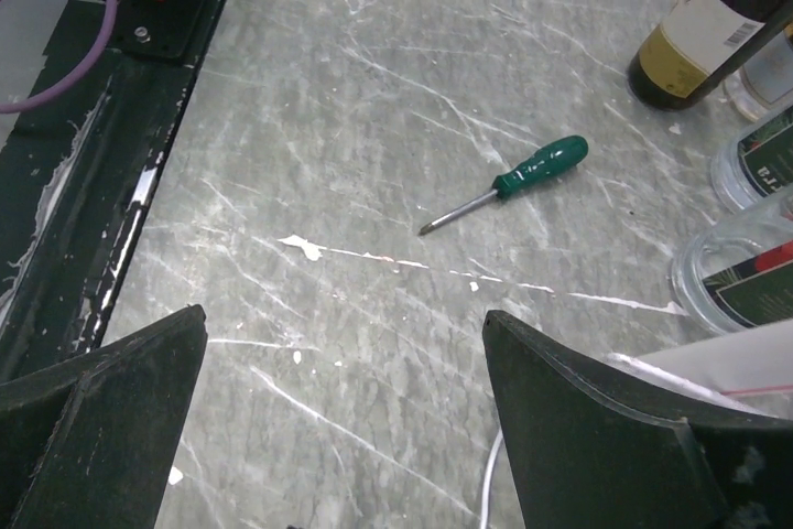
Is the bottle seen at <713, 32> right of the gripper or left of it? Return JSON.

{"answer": "right"}

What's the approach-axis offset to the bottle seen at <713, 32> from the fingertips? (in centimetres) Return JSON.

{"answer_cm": 29.1}

